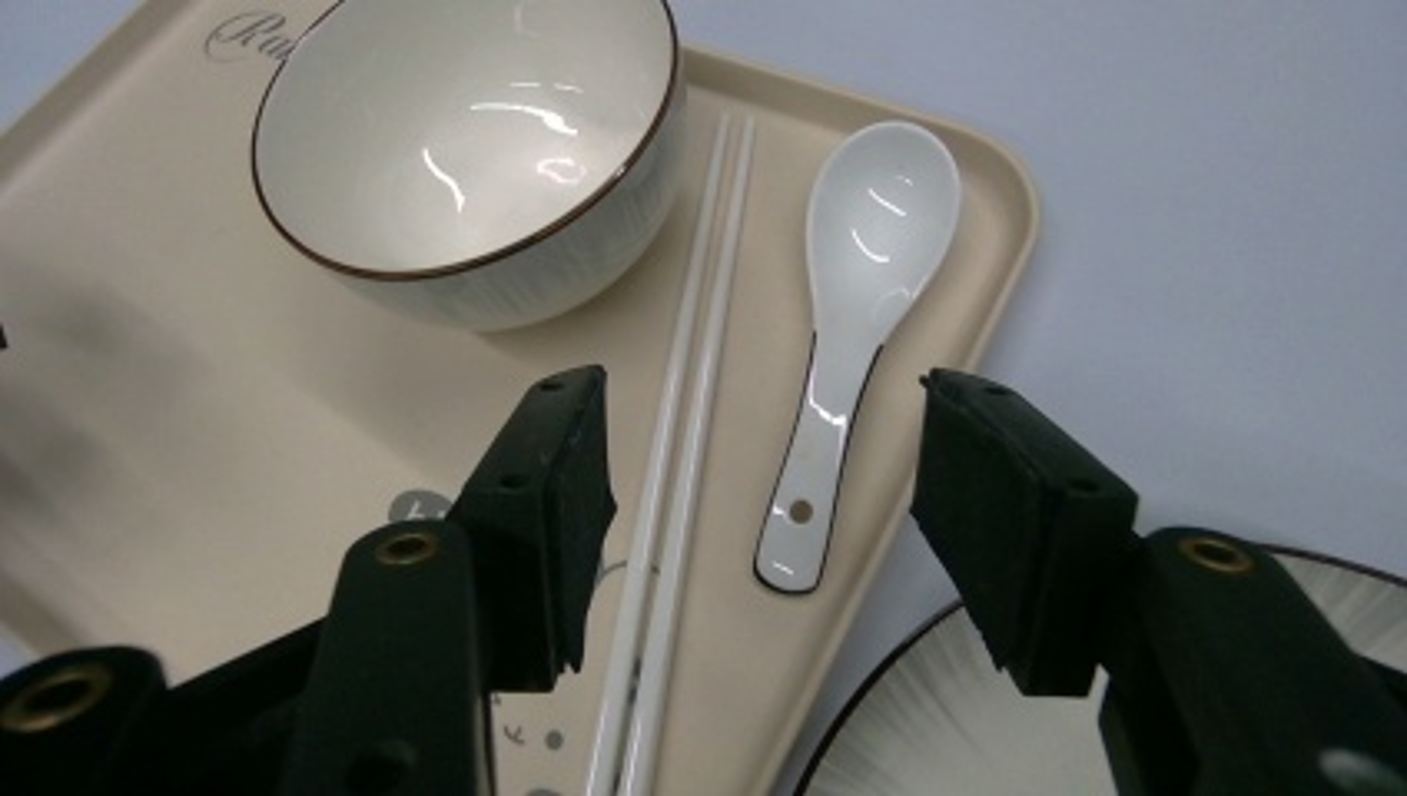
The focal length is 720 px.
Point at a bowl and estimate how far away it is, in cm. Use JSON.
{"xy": [472, 124], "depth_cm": 22.6}
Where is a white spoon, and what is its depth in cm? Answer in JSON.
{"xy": [887, 194], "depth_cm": 20.7}
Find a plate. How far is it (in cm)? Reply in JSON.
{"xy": [940, 731], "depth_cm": 15.6}
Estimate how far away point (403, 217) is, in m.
0.21
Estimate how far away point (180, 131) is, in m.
0.29
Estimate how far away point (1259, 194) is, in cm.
21.1
